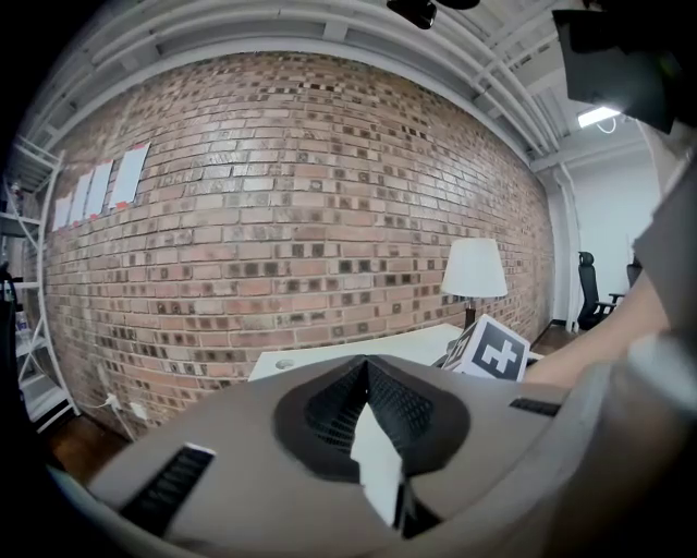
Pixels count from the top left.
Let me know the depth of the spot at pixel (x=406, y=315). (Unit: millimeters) The camera is 668 millimeters from the spot at pixel (x=406, y=315).
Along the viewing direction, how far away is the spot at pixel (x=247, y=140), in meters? The camera is 0.442 meters from the spot at pixel (x=247, y=140).
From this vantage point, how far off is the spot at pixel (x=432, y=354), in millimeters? Its depth is about 455 millimeters.
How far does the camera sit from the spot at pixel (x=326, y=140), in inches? It's roughly 21.1 inches from the lens.
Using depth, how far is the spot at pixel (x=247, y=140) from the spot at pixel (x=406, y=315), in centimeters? I'd say 94.5 centimeters.
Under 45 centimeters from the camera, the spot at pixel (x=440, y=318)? no
